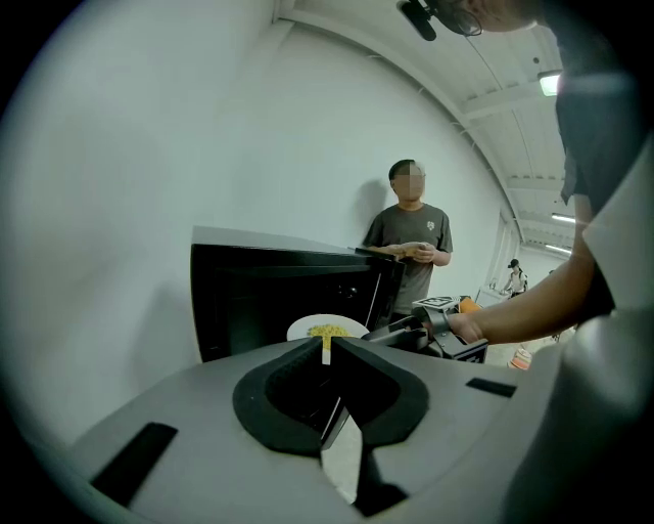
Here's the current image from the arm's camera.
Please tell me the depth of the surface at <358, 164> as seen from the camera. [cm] About 97.7 cm
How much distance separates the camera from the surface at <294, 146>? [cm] About 79.8 cm
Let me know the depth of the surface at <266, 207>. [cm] About 81.6 cm
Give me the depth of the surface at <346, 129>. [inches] About 35.2 in
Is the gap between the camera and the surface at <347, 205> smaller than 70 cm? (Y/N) N
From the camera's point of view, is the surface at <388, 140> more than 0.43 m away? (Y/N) Y
